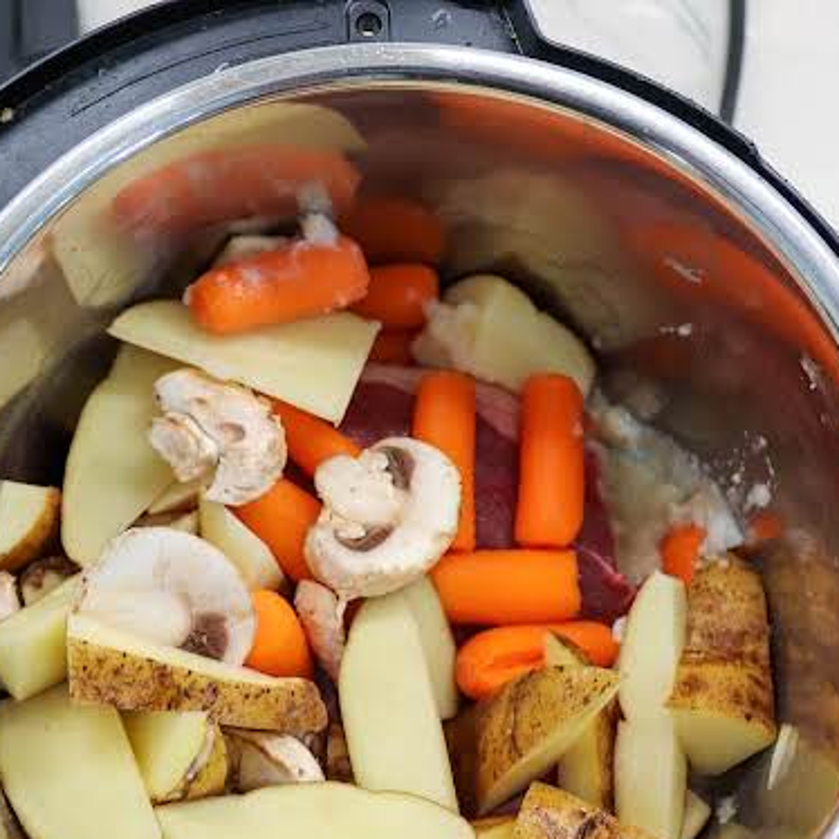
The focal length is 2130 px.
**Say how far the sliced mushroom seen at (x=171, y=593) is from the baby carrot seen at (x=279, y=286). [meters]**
about 0.080 m

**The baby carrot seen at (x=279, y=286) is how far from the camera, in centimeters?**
about 52.6 cm

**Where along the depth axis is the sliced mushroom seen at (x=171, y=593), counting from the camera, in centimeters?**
about 51.7 cm

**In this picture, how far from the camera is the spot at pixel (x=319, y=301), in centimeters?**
about 53.2 cm

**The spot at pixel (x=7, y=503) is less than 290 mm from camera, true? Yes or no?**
no

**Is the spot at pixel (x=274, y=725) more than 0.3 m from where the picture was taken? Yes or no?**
yes

